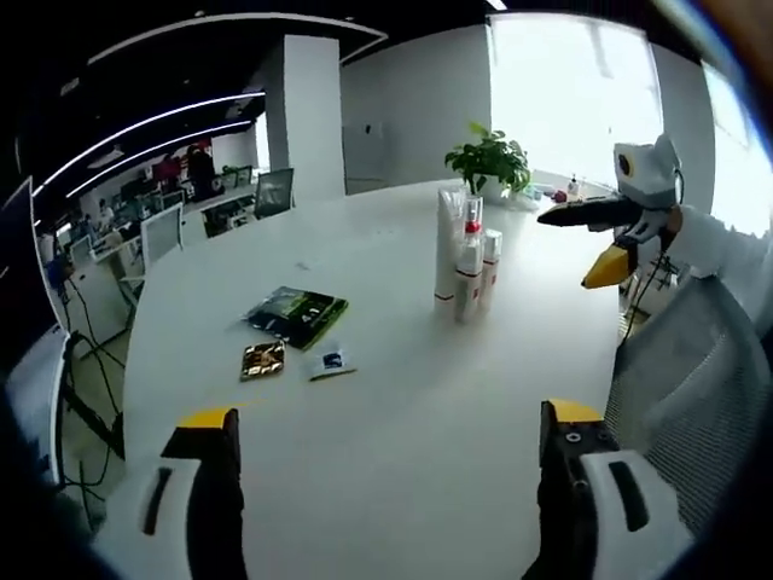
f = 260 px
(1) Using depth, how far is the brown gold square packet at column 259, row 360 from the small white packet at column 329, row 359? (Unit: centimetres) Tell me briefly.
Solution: About 9.9 cm, straight-line.
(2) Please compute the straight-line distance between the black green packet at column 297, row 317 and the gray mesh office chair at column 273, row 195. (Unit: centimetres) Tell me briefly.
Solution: Around 200.5 cm, point to point.
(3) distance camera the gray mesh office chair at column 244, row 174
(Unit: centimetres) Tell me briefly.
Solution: I'd say 294.9 cm.
